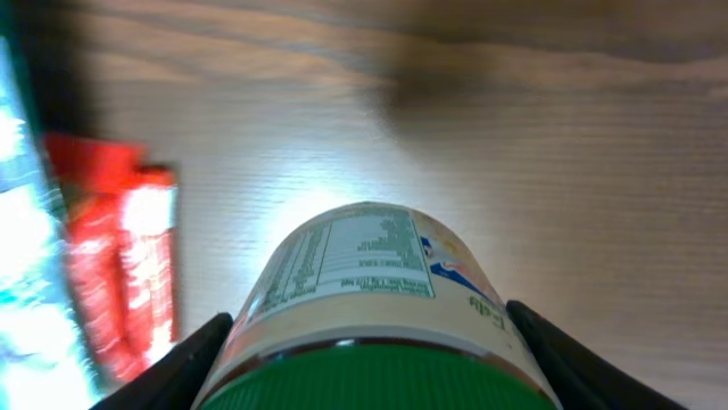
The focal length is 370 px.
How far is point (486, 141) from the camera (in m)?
0.18
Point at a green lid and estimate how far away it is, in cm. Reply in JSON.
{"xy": [370, 376], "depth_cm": 5.3}
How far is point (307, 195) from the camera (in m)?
0.20
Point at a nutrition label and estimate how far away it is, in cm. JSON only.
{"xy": [355, 252], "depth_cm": 7.7}
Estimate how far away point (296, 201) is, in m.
0.20
